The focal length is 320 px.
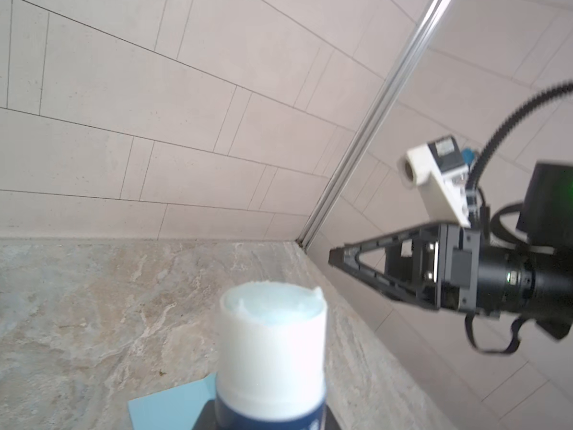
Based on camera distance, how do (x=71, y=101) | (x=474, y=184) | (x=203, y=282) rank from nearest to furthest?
1. (x=474, y=184)
2. (x=71, y=101)
3. (x=203, y=282)

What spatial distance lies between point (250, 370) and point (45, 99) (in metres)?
0.544

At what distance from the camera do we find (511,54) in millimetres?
692

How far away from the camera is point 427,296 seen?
0.852 ft

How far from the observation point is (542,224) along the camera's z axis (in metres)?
0.280

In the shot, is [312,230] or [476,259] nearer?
[476,259]

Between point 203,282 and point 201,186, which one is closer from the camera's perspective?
point 203,282

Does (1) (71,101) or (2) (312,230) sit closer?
(1) (71,101)

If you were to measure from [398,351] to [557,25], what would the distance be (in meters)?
0.688

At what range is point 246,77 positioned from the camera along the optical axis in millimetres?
613

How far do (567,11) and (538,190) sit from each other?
565mm

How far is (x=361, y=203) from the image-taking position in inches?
35.09

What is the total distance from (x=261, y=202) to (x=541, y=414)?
0.685 meters

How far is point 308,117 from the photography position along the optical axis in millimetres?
760

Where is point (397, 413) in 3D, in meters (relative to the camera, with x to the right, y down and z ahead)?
(0.202, 0.345, 0.596)

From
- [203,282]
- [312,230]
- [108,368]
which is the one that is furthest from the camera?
[312,230]

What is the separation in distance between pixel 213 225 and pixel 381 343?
0.472 metres

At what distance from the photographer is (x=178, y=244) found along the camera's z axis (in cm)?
67.8

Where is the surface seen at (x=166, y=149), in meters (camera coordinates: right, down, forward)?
(-0.231, -0.115, 0.597)

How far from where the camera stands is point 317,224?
975mm

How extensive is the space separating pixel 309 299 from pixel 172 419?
1.362 feet

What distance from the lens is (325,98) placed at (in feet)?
2.482

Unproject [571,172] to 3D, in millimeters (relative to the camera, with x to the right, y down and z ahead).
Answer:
(218, -30, 269)
